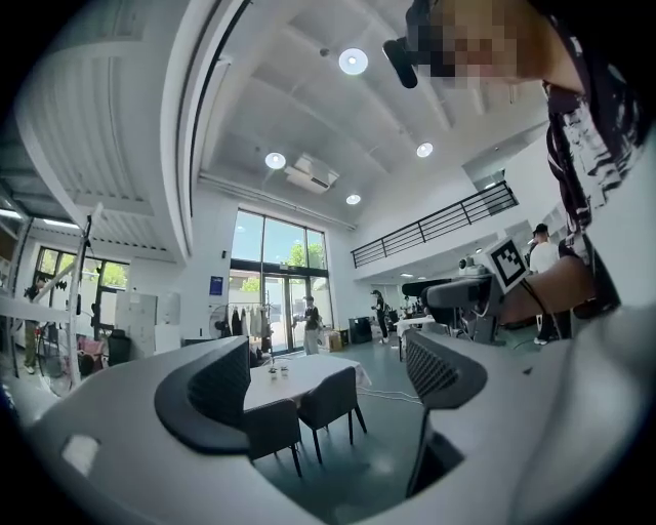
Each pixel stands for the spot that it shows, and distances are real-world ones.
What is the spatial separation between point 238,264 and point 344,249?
4.11 metres

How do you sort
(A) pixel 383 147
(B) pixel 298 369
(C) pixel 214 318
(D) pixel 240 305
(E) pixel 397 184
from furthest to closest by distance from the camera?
1. (E) pixel 397 184
2. (A) pixel 383 147
3. (D) pixel 240 305
4. (C) pixel 214 318
5. (B) pixel 298 369

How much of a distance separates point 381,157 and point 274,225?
4283 millimetres

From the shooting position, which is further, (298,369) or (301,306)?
(301,306)

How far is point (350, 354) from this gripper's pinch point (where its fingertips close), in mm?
4242

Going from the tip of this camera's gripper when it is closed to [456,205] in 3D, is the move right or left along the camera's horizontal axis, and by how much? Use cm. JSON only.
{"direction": "right", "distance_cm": 373.6}

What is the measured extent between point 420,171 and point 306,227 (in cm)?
465.8

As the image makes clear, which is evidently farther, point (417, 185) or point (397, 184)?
point (397, 184)

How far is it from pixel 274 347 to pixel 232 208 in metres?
4.21

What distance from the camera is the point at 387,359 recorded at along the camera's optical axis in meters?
2.84

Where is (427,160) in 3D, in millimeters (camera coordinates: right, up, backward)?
(3398, 3487, -4175)

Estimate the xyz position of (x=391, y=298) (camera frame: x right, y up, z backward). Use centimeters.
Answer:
(282.3, -165.6, -659.2)

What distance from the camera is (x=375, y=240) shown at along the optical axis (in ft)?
18.93

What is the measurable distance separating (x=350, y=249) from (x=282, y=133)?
193.44 inches

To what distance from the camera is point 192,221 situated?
10.310ft

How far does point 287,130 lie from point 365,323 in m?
6.34

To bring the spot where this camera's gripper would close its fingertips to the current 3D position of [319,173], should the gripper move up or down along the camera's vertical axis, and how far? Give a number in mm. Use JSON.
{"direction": "up", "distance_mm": 2656}

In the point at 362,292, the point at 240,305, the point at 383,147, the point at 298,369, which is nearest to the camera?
the point at 298,369

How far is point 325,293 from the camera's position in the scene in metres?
5.59

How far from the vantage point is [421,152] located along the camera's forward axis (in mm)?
3520

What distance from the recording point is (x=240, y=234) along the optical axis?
4.18 m

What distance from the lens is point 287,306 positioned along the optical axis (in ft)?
14.96

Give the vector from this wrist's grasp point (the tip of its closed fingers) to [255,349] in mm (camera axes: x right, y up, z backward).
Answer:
(-1771, -2058, -3150)

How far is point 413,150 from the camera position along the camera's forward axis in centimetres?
401.4

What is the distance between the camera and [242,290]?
149.56 inches

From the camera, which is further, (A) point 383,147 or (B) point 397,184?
(B) point 397,184

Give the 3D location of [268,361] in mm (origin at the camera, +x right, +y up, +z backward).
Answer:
(-1494, -2459, -3299)
